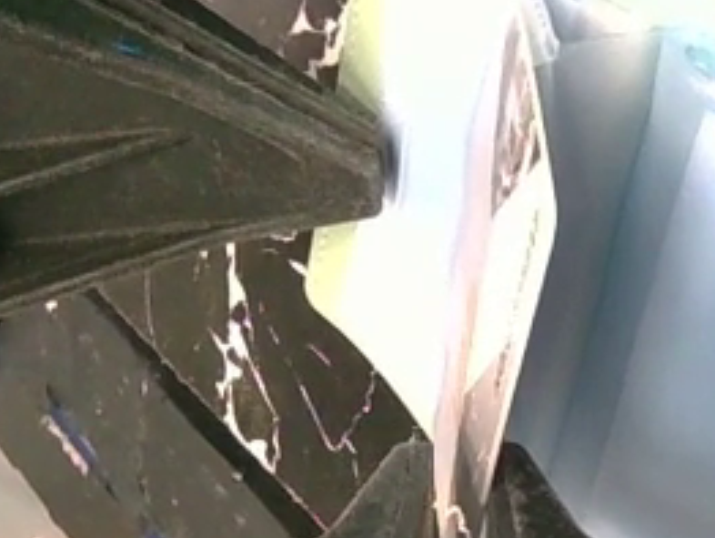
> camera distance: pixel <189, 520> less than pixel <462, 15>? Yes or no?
no
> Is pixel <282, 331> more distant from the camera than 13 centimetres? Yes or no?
yes
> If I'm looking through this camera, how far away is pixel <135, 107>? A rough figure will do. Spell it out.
eighteen centimetres
